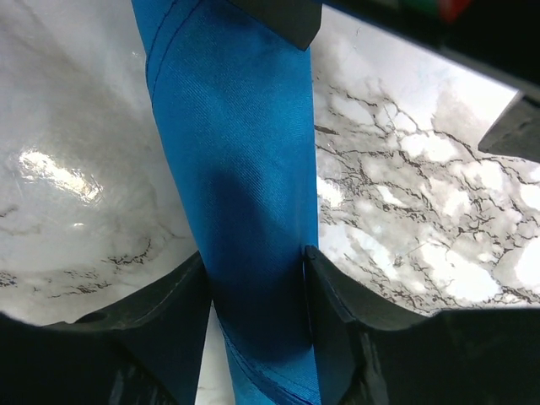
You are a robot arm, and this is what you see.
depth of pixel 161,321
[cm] 7.6 cm
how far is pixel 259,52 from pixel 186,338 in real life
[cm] 9.0 cm
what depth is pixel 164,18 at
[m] 0.095 m
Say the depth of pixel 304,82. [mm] 118 mm
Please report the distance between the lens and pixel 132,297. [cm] 8.6 cm
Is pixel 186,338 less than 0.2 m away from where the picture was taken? yes
